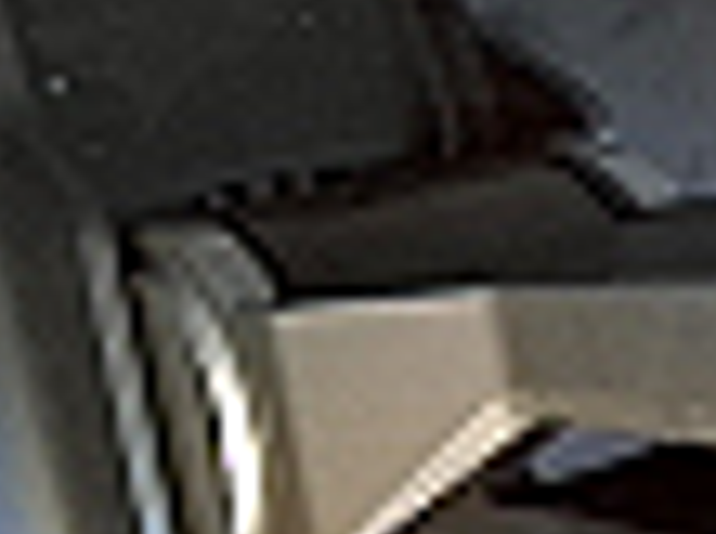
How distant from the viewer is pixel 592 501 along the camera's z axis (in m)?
0.285

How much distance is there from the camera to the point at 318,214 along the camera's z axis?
380 mm

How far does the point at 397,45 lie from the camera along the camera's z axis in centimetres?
52.6

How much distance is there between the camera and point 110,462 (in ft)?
1.266

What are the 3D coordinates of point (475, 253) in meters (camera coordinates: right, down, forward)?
(0.033, -0.004, 0.378)

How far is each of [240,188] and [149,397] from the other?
0.407ft

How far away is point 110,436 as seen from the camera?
0.382 meters

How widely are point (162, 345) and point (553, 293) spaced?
0.483ft

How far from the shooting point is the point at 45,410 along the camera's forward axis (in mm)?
387

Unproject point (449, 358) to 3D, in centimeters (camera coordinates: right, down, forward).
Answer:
(2.0, 2.1, 28.2)

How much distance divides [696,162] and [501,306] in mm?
316

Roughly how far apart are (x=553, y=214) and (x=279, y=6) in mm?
166

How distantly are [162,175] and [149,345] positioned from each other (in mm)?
106

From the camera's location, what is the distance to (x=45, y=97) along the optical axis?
1.447ft

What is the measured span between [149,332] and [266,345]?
2.40 inches

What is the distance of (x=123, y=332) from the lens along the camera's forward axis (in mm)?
372

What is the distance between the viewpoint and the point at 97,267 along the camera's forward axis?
0.370 m

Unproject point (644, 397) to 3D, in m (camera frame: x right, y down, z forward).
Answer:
(0.052, 0.025, 0.241)
